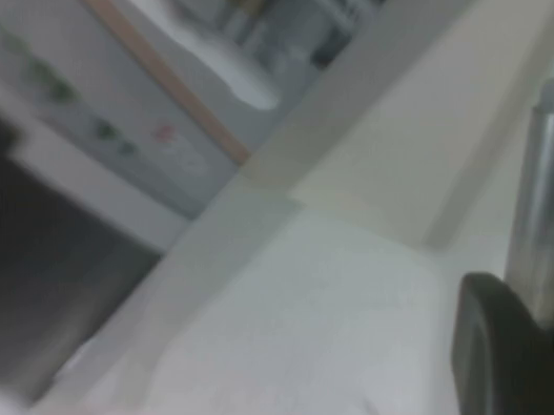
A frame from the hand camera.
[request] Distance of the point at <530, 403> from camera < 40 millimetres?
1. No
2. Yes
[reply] 1
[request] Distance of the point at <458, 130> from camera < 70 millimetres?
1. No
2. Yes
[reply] 1
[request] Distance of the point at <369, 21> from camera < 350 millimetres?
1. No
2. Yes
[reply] 2
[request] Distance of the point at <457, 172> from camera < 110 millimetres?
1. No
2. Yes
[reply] 1
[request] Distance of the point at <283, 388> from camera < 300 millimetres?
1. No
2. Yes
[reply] 2
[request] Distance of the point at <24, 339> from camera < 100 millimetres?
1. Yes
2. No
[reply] 2
